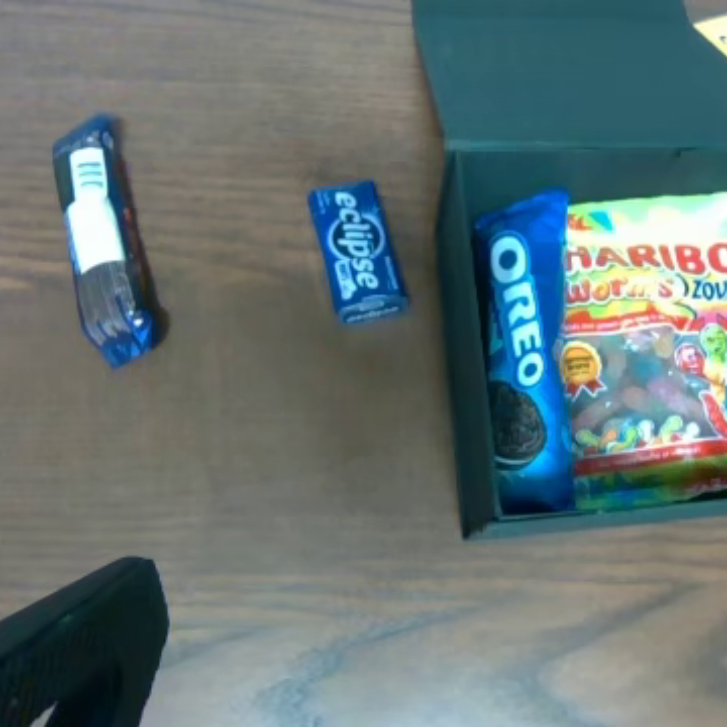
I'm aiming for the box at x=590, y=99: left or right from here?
Right.
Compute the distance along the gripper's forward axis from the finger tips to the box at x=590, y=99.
0.322 metres along the approach axis.
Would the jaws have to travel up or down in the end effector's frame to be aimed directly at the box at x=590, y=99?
Go up.
